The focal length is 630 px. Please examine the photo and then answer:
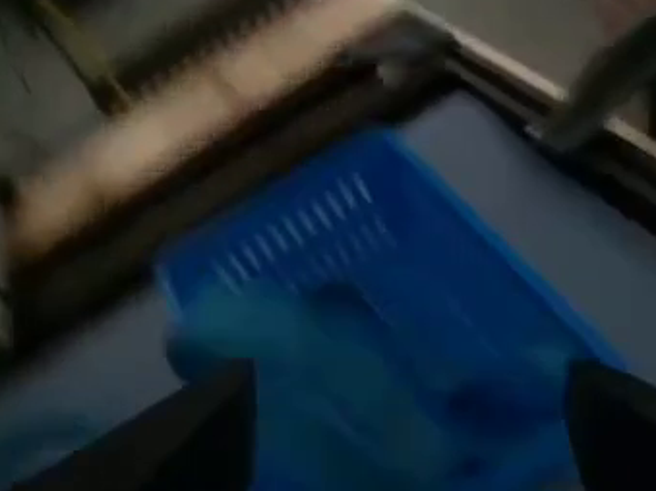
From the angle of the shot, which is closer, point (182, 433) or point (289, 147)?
point (182, 433)

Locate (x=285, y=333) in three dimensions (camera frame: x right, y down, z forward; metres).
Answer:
(-0.014, 0.030, 0.214)

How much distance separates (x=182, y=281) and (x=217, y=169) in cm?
13.9

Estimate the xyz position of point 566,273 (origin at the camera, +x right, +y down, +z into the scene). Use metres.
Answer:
(0.097, 0.011, 0.252)

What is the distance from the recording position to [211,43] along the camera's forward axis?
2444 millimetres

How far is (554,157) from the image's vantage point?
28.8 cm

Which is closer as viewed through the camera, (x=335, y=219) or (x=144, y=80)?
(x=335, y=219)

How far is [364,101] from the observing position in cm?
36.1

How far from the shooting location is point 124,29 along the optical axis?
288.4cm

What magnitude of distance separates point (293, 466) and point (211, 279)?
0.302 feet

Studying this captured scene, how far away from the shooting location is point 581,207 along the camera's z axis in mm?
270

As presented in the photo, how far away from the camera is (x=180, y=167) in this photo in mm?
396

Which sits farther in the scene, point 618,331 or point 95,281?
point 95,281

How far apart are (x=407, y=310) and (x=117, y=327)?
0.535 feet

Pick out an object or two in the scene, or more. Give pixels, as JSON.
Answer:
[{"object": "basket", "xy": [372, 314]}, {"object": "blurred pale blue band", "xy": [285, 368]}]

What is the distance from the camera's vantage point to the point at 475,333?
23.6cm

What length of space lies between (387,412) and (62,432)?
0.18m

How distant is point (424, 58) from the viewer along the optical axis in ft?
1.18
